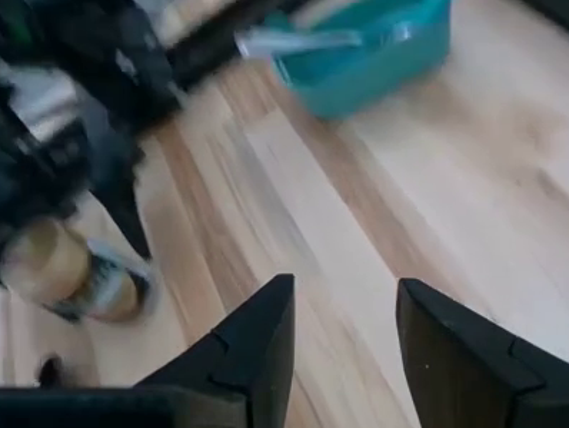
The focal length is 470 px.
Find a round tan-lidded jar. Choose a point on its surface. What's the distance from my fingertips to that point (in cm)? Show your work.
Where the fingertips would meet: pixel (350, 295), depth ~ 10.9 cm
Round tan-lidded jar: pixel (45, 264), depth ~ 35.8 cm
Ahead = object depth - fingertip depth = 35.8 - 10.9 = 24.9 cm
Right of the fingertips ~ -21.3 cm
Down from the fingertips ~ 1.8 cm
Straight-line distance = sqrt(ahead**2 + right**2 + down**2) = sqrt(24.9**2 + (-21.3)**2 + 1.8**2) = 32.8 cm
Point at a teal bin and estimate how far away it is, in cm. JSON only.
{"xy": [338, 79], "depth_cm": 38.5}
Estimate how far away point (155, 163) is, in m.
0.50
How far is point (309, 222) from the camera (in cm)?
39.2
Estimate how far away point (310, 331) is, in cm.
34.9
